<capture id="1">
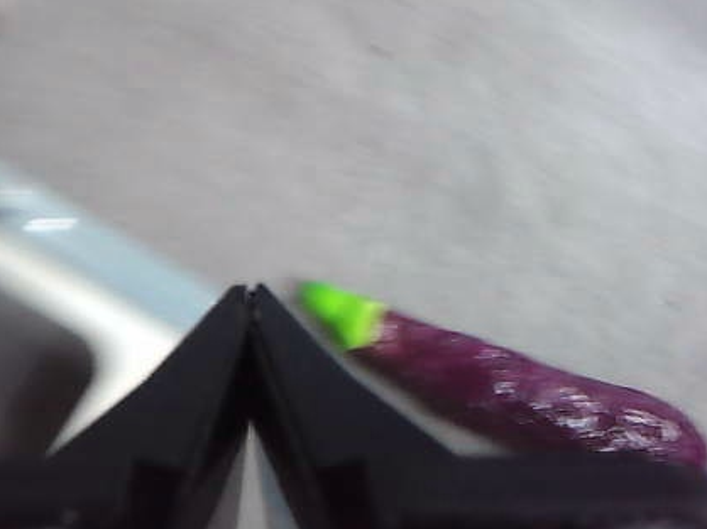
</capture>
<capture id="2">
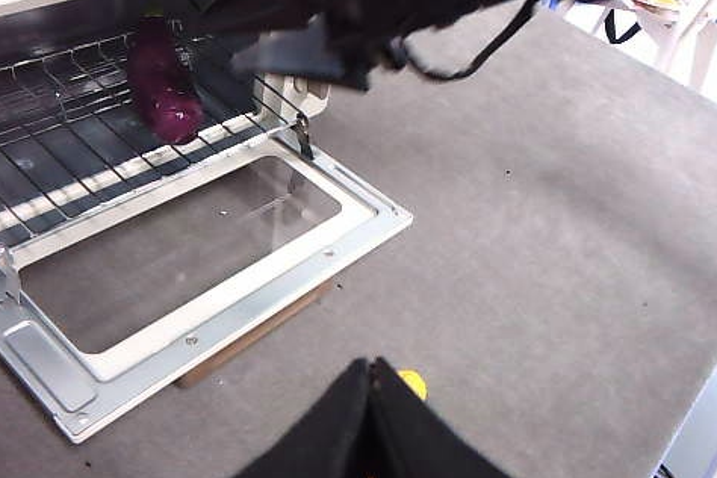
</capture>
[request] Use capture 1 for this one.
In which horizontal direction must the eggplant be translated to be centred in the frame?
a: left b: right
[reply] a
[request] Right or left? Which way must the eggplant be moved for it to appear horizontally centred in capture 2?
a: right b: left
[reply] a
